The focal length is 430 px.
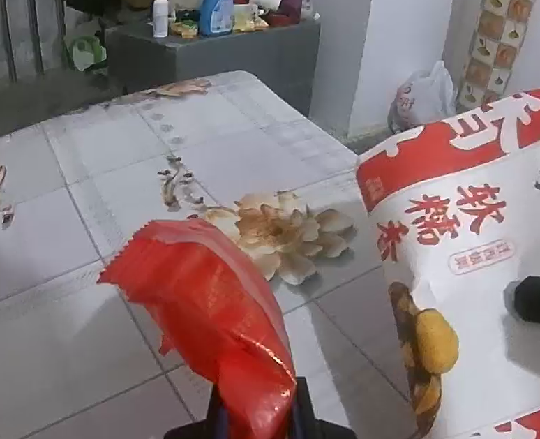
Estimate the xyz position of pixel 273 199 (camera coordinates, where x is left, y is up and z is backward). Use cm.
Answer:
(-0.2, 1.5, -32.5)

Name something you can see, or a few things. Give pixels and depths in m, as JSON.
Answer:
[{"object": "red wrapper", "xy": [225, 338], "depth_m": 0.106}, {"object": "floral table", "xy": [8, 324], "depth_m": 0.209}]

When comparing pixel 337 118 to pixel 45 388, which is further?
pixel 337 118

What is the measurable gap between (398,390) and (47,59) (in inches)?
98.05

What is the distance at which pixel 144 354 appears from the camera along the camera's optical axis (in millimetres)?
205

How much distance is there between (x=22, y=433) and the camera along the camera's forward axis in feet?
0.523

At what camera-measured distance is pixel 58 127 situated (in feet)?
1.282

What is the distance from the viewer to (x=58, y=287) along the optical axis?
0.236 metres

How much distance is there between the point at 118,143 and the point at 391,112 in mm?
1383

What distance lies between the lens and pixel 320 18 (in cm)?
135.9

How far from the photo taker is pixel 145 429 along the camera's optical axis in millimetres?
172

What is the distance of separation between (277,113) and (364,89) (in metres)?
1.084

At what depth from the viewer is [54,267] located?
0.249 metres

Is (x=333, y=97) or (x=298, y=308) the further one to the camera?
(x=333, y=97)

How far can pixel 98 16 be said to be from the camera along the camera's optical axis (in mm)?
1565

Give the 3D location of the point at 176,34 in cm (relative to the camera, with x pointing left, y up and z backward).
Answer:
(23.0, 48.2, -101.3)

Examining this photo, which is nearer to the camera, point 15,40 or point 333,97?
point 333,97

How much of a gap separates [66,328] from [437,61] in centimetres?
173.8
